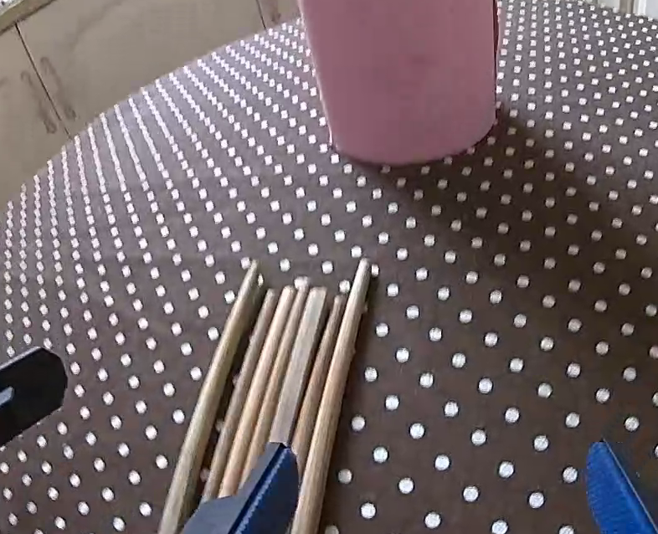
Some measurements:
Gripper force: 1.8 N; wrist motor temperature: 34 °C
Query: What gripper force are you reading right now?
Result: It's 1.8 N.
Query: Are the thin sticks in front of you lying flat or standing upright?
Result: They are lying flat on the table.
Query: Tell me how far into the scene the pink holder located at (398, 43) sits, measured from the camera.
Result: I'd say 184 millimeters.
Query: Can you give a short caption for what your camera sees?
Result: A row of wooden sticks and a pink container on a table with a dotted cloth.
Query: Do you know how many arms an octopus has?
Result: An octopus has eight arms.
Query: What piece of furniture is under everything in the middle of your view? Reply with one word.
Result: Table
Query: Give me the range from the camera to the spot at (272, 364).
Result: 164 millimeters.
